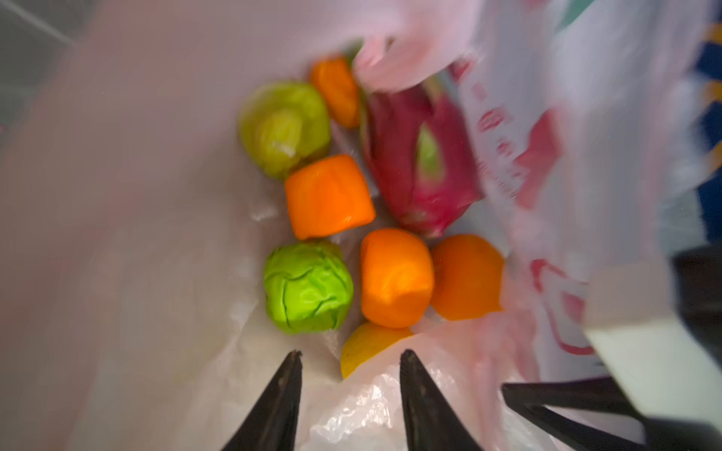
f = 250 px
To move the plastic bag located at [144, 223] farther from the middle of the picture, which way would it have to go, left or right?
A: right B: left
B: left
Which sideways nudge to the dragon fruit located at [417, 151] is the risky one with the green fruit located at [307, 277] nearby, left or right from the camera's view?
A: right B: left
B: left
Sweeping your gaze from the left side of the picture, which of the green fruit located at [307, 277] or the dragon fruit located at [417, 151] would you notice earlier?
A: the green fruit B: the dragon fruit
A: the green fruit
